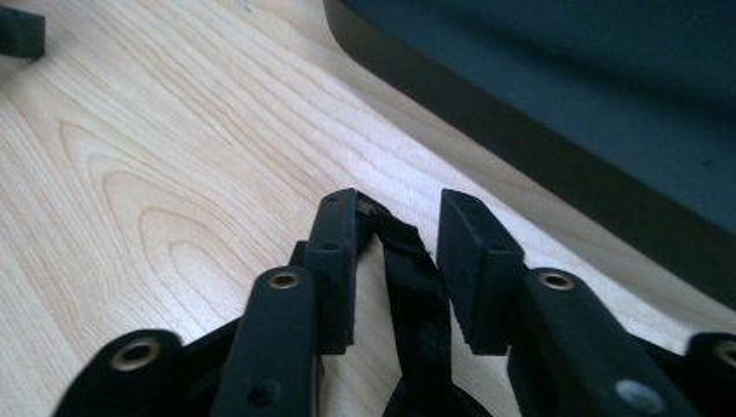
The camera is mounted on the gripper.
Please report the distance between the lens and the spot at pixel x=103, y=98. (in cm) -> 18.5 centimetres.
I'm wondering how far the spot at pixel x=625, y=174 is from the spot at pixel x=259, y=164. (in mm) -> 127 millimetres.
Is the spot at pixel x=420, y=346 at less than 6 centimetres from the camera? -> Nope.
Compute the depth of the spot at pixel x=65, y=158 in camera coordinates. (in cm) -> 16.8 centimetres.
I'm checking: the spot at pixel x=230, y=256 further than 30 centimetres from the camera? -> Nope.
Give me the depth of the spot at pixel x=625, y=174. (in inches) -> 4.1 inches.
